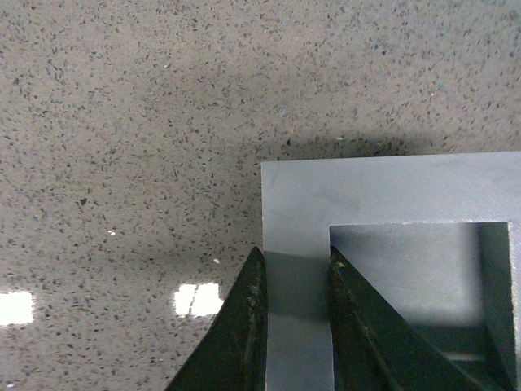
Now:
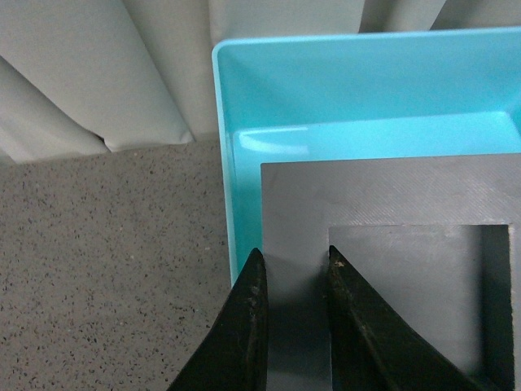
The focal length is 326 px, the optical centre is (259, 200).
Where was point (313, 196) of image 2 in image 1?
moved
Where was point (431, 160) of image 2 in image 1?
moved
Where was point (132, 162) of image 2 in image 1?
out of view
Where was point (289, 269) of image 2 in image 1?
moved
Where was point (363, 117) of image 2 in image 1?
out of view
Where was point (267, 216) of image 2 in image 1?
moved
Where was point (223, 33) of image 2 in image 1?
out of view
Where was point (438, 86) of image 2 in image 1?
out of view
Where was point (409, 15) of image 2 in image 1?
out of view
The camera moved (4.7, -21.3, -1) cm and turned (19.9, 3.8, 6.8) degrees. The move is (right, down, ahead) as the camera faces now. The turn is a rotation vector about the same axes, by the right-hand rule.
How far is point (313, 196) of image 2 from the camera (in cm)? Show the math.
Same point in image 1: it moved, so can't triangulate
Estimated depth ≈ 9.5 cm
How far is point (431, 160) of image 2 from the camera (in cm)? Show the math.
Same point in image 1: it moved, so can't triangulate
Estimated depth ≈ 9.5 cm
